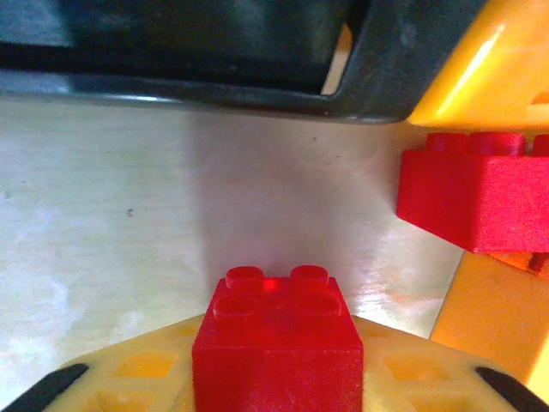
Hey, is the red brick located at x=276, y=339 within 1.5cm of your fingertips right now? no
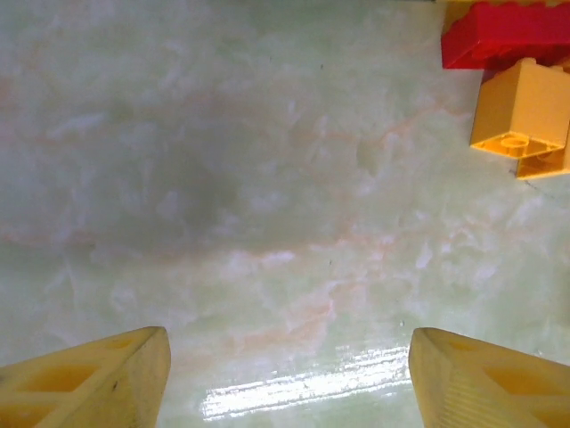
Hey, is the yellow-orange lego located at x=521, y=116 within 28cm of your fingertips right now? yes
